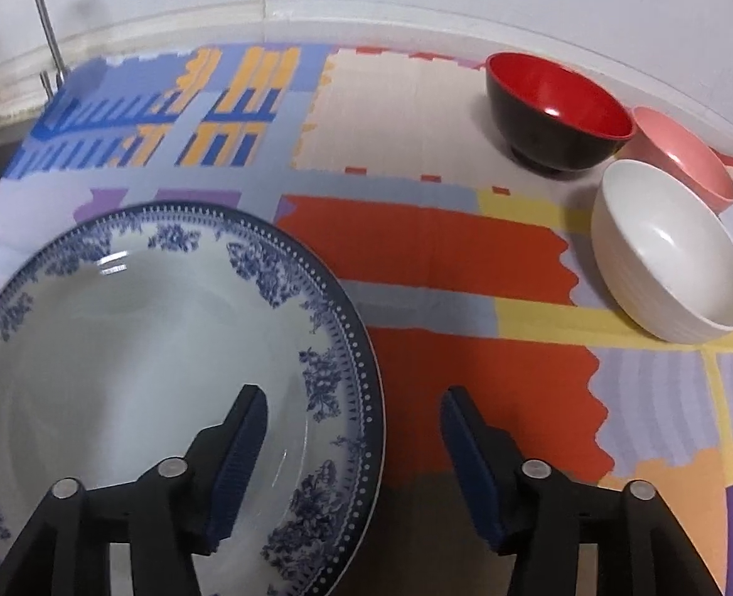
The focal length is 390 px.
**So how far away from us is the white bowl in this picture in m? Just the number.**
0.211

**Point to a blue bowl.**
Blue bowl not visible

**Find the mat and give the pixel.**
(474, 259)

**Point to a large blue-and-white floral plate, then give the depth in m.**
(147, 360), 0.154 m

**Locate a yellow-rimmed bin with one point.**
Yellow-rimmed bin not visible

